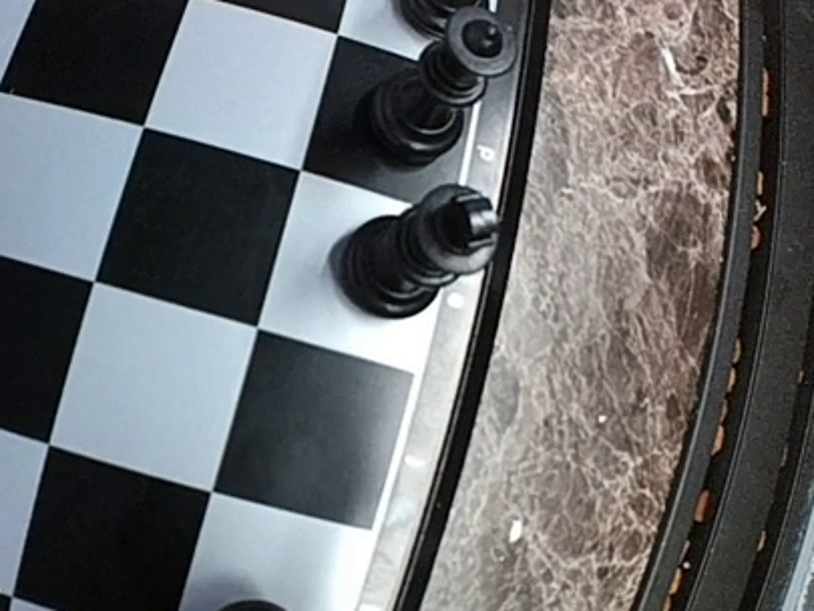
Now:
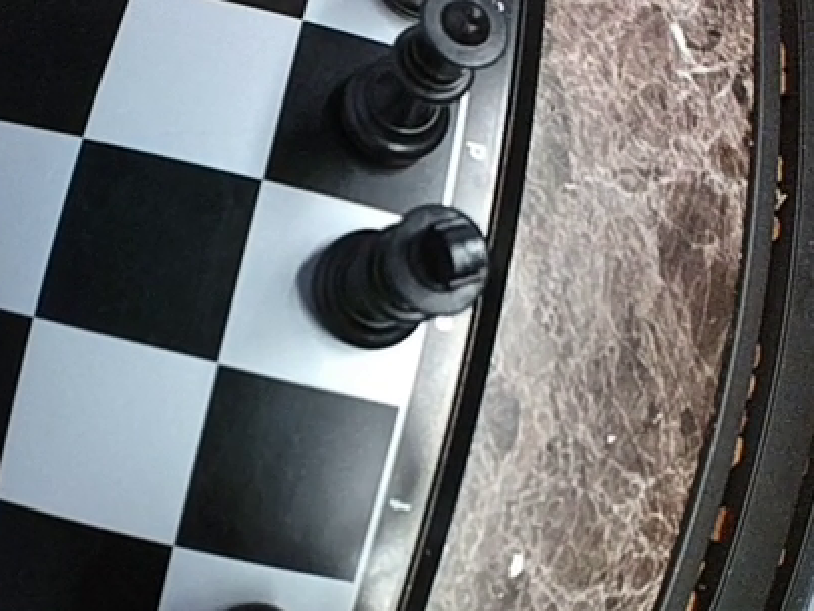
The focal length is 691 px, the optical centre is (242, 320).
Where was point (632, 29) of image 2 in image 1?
[626, 53]
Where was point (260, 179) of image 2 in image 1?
[298, 170]
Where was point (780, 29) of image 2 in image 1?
[764, 56]
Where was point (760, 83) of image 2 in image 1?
[743, 104]
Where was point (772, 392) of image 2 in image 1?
[751, 386]
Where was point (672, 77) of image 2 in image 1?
[661, 97]
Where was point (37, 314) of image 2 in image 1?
[97, 280]
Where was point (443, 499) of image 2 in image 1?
[451, 463]
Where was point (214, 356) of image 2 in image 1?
[254, 322]
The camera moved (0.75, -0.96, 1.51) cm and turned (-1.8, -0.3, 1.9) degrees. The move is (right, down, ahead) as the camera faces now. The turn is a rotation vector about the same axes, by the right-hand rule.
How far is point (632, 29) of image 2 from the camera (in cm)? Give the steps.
Same point in image 1: (626, 53)
Lens distortion: too large to triangulate
Estimated depth ~ 13.8 cm
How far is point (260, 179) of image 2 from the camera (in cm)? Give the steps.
Same point in image 1: (298, 170)
Lens distortion: small
With the camera's turn undone = (298, 170) rotated by (1.8, 0.3, -1.9) degrees = (297, 145)
Parallax in x = 297 - 260 = 37 px
Pixels from centre = 297 - 242 = 55 px
Depth = (focal length * move right - pixels from centre * move ahead) / parallax = (691 * 0.75 - 55 * 1.51) / 37 = (518.25 - 83.05) / 37 = 435.2 / 37 = 11.8 cm
